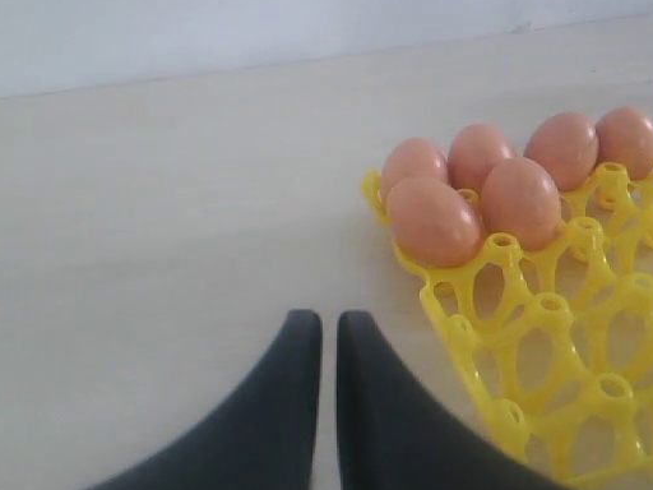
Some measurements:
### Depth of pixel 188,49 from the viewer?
16.1 inches

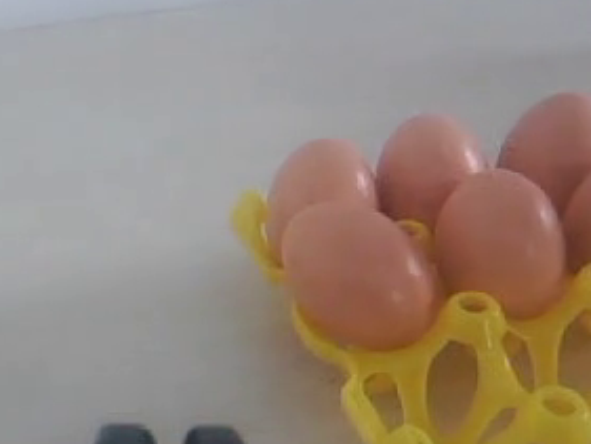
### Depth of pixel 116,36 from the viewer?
19.2 inches

